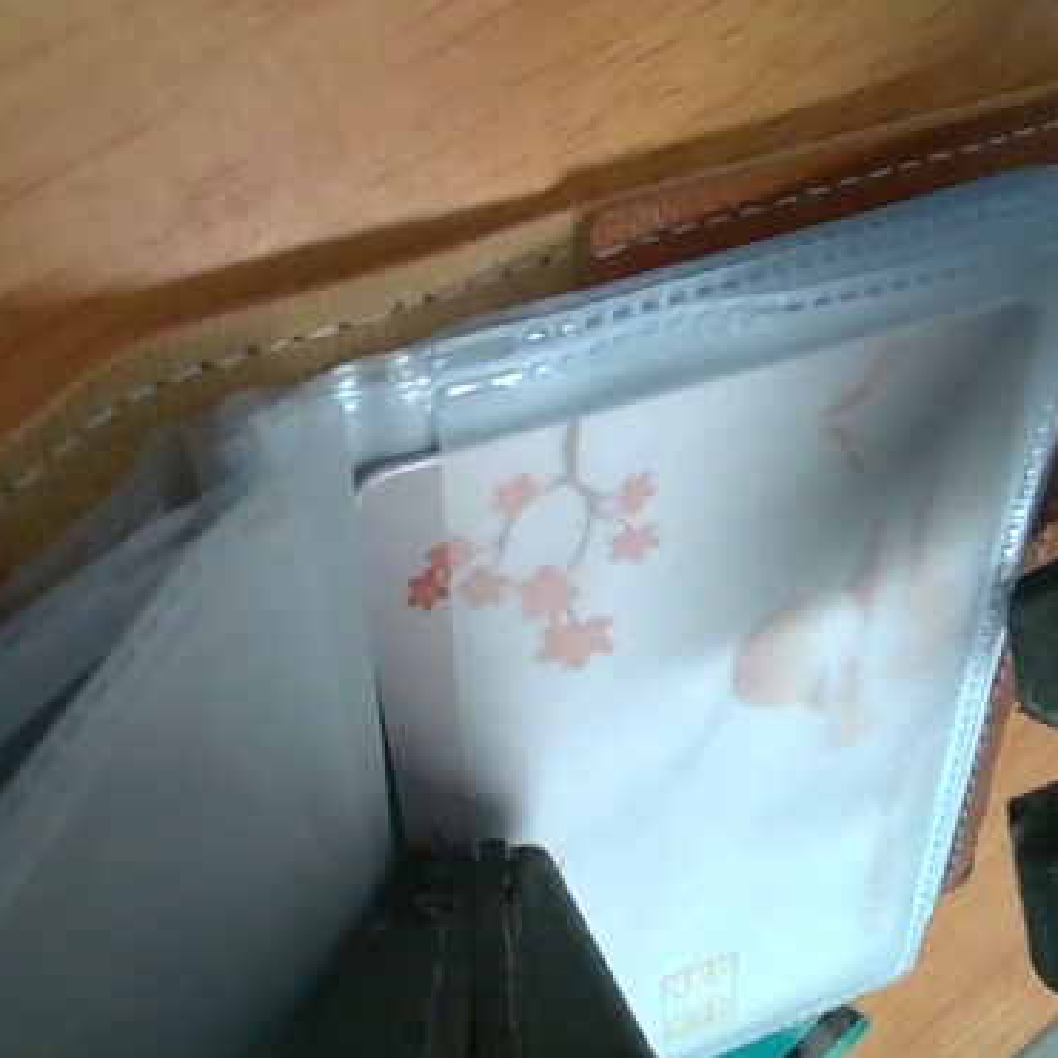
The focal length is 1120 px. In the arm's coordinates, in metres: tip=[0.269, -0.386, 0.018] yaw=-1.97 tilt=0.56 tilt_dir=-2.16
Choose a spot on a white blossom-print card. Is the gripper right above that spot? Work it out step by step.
White blossom-print card: at (682, 620)
Going straight down, the gripper lands at: (440, 859)
Error right in the image ~ 0.016 m
Error up in the image ~ 0.026 m
Image right, in the arm's axes = (cos(yaw), sin(yaw)) = (cos(-1.97), sin(-1.97)) = (-0.389, -0.921)
Image up, in the arm's axes = (-sin(yaw), cos(yaw)) = (0.921, -0.389)
Move = error right * image right + error up * image up = 0.016 * (-0.389, -0.921) + 0.026 * (0.921, -0.389) = (0.018, -0.025) m
Target = tip + move = (0.269, -0.386) + (0.018, -0.025) = (0.287, -0.411) m
Distance to move = sqrt(0.018**2 + (-0.025)**2) = 0.031 m
Lined up (within 0.02 m)? 0.031 >= 0.02, so no
